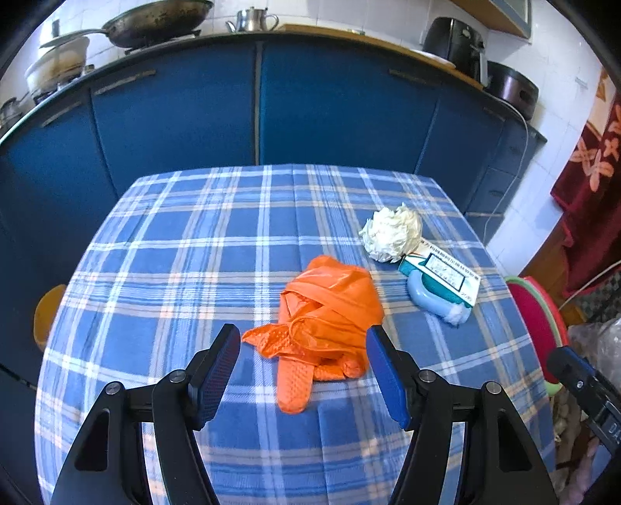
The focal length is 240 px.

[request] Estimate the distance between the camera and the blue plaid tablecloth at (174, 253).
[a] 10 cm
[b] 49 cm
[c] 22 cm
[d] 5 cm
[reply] c
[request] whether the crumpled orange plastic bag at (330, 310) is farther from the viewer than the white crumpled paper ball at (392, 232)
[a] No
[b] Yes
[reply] a
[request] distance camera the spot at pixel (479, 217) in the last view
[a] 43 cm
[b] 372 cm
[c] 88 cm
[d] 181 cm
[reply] c
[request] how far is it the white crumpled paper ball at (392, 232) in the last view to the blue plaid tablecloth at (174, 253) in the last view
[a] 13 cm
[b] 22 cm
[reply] b
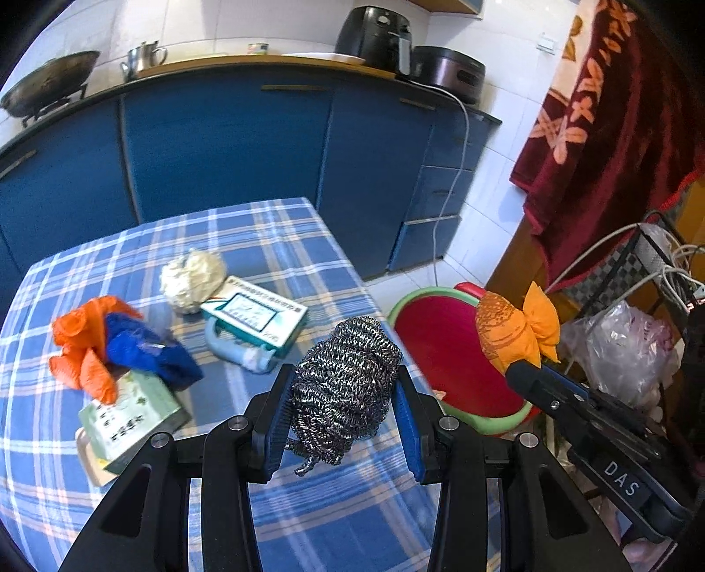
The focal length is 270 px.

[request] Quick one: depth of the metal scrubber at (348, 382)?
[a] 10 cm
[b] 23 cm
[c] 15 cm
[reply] a
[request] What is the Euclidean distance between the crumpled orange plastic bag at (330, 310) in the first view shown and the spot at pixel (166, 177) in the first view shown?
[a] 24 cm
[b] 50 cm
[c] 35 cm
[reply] c
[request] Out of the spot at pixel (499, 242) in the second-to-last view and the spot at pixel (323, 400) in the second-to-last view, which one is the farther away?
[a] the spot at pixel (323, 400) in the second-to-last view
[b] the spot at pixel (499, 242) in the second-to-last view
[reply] b
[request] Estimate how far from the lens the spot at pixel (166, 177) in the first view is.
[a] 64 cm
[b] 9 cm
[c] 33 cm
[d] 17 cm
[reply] c
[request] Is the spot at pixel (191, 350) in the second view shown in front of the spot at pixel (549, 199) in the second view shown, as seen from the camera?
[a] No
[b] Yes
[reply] b
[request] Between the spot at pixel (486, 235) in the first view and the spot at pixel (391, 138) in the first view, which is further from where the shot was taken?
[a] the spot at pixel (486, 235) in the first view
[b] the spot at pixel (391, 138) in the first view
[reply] a
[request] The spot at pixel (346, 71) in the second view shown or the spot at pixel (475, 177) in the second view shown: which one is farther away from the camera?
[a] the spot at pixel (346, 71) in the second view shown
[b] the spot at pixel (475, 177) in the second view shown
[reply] b
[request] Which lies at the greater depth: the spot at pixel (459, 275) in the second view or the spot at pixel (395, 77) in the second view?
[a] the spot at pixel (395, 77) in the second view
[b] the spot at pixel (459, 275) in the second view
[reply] b
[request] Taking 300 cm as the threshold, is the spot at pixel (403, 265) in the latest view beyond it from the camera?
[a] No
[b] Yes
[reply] a
